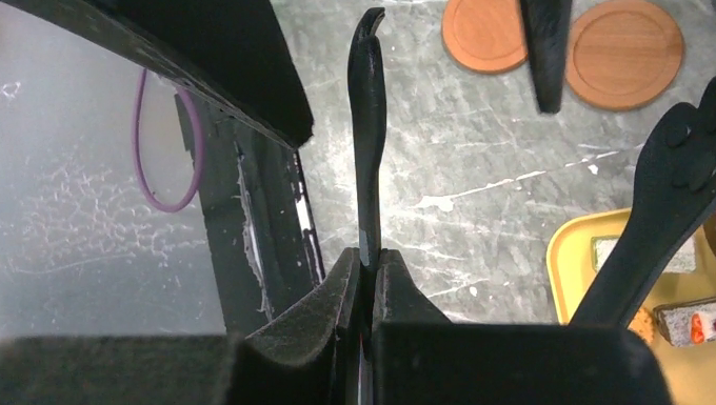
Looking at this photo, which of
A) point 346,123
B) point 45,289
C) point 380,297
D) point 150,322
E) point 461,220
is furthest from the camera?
point 45,289

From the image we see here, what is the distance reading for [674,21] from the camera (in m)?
0.336

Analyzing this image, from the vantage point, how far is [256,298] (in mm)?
464

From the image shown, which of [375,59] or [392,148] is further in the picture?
[392,148]

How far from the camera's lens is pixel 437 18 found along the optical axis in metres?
0.413

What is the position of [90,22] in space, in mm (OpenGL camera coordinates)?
(-49, 33, -87)

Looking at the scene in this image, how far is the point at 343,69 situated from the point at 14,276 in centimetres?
49.8

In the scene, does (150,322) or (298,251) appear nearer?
(298,251)

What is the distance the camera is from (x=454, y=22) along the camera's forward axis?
15.82 inches

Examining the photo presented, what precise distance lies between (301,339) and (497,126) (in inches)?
13.71

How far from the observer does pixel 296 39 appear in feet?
1.532

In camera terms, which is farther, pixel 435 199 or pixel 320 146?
pixel 320 146

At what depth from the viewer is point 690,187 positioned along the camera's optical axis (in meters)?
0.114

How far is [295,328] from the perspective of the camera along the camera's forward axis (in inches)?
3.31

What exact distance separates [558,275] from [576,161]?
9.5 cm

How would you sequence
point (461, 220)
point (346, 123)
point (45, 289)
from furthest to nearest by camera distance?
point (45, 289)
point (346, 123)
point (461, 220)

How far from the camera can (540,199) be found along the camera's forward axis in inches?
14.69

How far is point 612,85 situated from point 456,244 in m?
0.182

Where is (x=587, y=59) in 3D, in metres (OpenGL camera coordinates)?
(0.188, 0.117, -0.359)

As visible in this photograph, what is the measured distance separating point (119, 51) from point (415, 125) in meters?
0.336

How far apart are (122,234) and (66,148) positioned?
13.9 cm

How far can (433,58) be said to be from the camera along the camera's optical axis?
41.3 cm

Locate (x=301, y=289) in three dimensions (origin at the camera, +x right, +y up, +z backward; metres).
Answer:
(-0.054, -0.084, -0.448)
